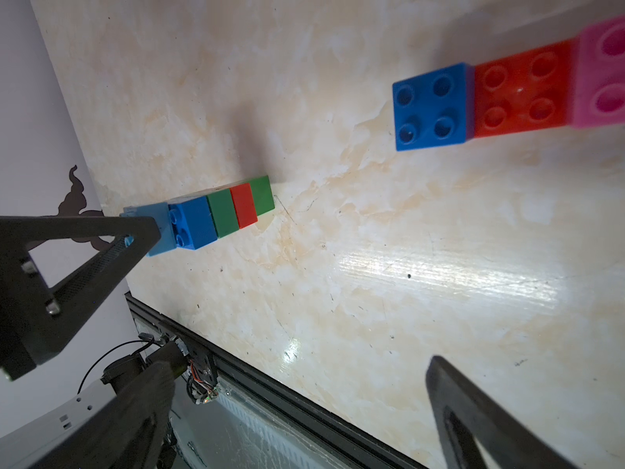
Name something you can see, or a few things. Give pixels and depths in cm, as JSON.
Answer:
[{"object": "loose bricks", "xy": [520, 89], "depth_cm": 12.0}]

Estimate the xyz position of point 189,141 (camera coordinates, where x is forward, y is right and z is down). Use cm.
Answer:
(31.0, -15.1, -10.6)

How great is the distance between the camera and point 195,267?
0.40 metres

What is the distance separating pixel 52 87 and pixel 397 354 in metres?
0.81

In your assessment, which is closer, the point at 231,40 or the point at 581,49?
the point at 581,49

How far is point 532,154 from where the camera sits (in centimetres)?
14.1

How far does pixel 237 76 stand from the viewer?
23.6cm

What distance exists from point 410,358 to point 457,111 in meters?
0.18

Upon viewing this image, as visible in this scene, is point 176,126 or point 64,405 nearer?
point 176,126

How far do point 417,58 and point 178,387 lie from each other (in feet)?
2.50

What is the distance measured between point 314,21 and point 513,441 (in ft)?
0.73

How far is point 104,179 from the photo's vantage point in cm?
52.4

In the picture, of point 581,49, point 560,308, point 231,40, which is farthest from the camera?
point 231,40

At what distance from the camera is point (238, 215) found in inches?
8.09

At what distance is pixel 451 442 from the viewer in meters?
0.09

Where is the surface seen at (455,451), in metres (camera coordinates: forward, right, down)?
(0.085, 0.043, 0.062)

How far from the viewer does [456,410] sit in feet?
0.28

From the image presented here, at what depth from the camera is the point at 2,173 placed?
1.651 feet
